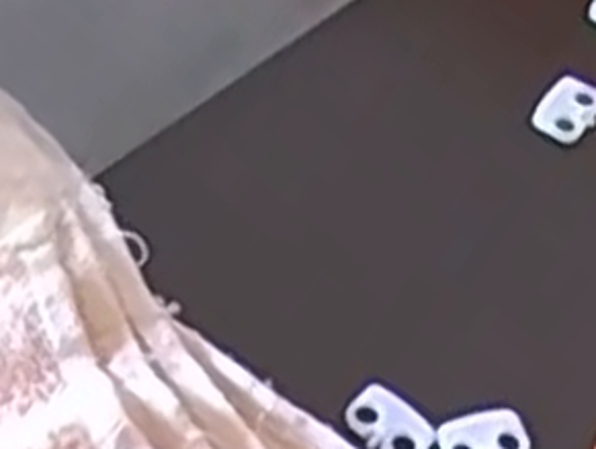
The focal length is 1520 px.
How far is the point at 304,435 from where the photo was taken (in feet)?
1.01

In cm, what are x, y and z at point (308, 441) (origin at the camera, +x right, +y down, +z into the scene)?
(0.2, 4.4, 30.7)

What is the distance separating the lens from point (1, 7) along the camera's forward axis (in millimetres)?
368

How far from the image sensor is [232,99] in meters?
0.36

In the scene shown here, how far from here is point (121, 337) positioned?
314 mm

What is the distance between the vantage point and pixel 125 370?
1.010 feet

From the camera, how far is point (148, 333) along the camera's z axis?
0.32 m

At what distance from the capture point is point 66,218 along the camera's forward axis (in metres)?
0.33

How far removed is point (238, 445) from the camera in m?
0.30

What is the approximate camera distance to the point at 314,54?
14.69 inches
